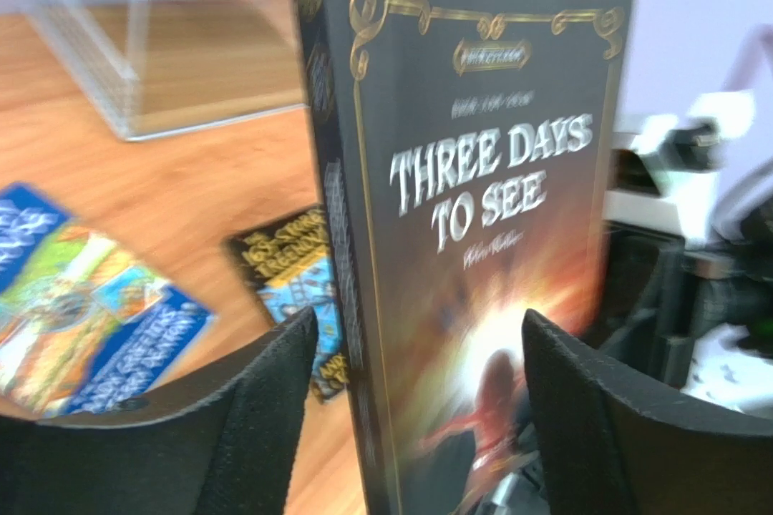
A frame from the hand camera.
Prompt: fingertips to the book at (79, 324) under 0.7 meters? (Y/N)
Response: Y

